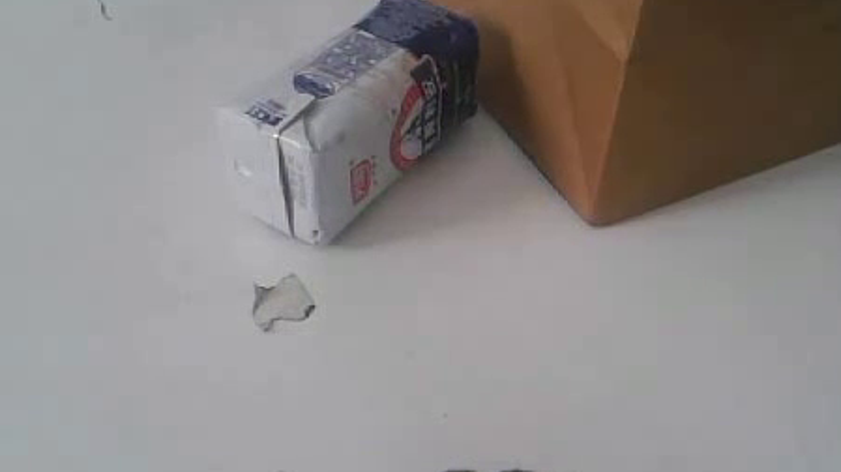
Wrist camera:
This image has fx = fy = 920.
### Before I do anything, I need to know how wide the carton at pixel [349, 135] is. (in inches) Roughly is fine.
2 inches.

### Along its longest axis, how long is the carton at pixel [349, 135], in inches? Roughly is fine.
4 inches.

### Distance of the carton at pixel [349, 135] from the lens, in inches? Roughly is fine.
12 inches.

